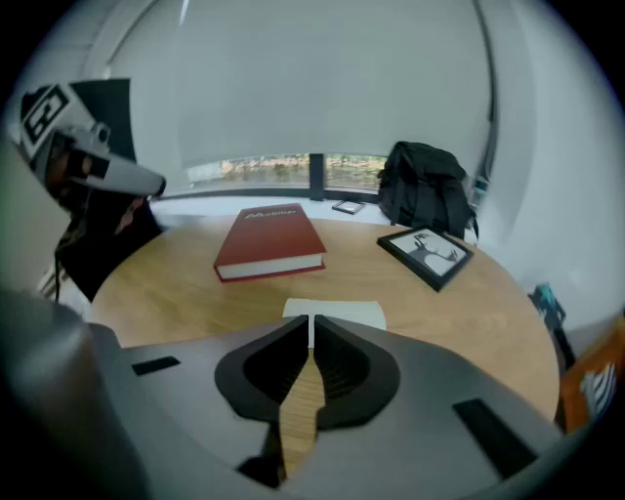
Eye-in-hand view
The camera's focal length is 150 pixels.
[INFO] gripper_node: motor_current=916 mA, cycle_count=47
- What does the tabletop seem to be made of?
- The tabletop seems to be made of light wood.
- Quick one: depth of the point at (381, 250)?
- 27.7 centimeters.
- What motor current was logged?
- The logged motor current was 916 mA.
- I'd like to know which is nearer the camera: the red book @ (268, 241) or the black backpack @ (426, 185).
- The red book.
- The point at (383, 201) is how far from the camera?
- 55.1 centimeters.
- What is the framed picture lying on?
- The wooden table
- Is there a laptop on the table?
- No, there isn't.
